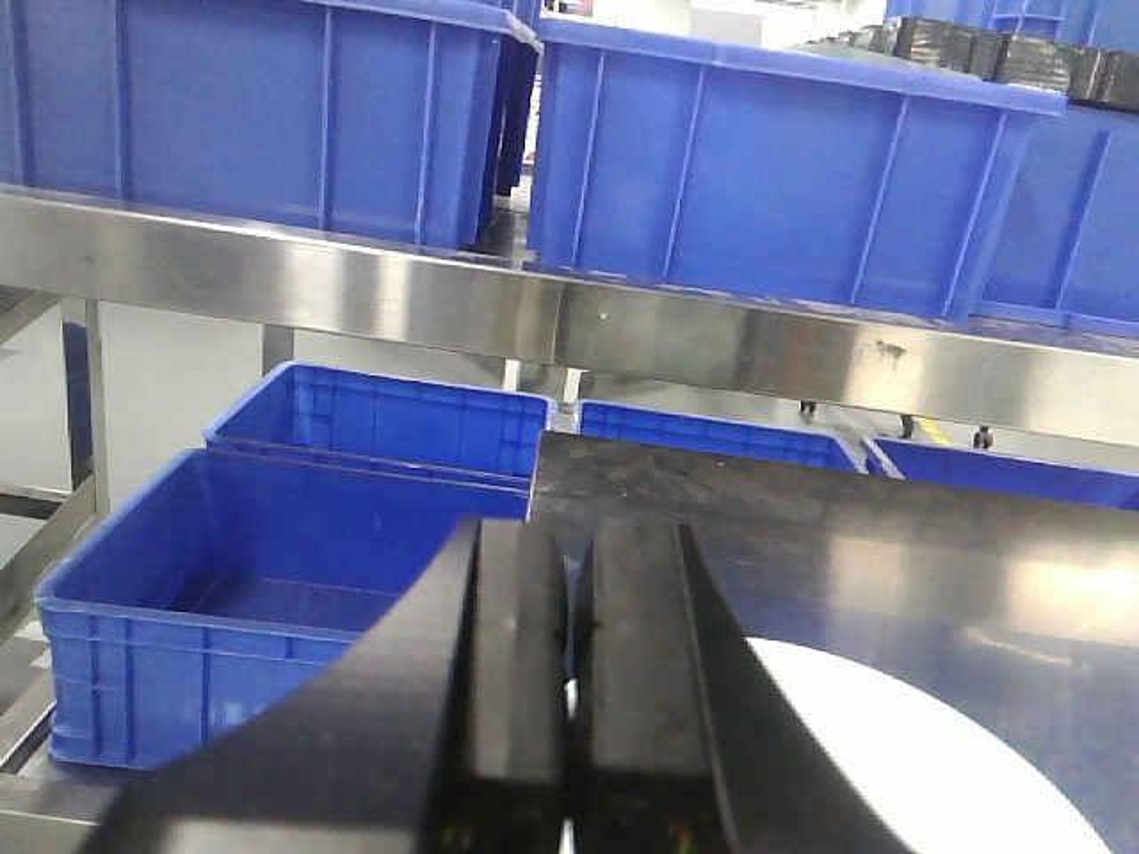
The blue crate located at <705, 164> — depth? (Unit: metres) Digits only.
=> 0.587
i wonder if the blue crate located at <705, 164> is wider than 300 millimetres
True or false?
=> False.
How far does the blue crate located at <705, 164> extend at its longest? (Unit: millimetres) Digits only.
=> 302
